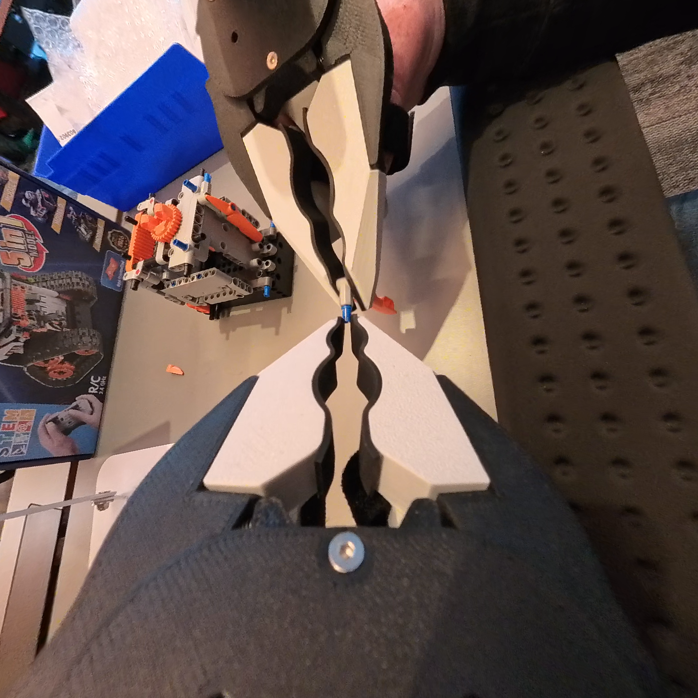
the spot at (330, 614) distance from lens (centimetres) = 4.3
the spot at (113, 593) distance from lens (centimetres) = 4.8
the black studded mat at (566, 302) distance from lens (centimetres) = 16.8
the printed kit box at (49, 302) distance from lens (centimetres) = 34.0
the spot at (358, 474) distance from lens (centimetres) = 21.9
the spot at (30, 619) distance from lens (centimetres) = 35.8
